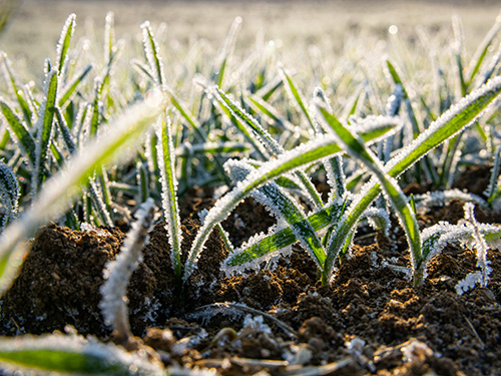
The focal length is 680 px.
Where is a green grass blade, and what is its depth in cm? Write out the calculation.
Location: (260, 179)
Edge pixels: (183, 276), (394, 125)
Size in the image = √((394 - 183)² + (276 - 125)²) = 259 px
Real size ≈ 6.5 cm
Depth = focal length · real size / size in the image = 680 · 6.5 / 259 = 17.1 cm
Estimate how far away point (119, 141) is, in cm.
14.3
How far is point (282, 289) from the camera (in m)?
0.200
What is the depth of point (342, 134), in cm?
16.3
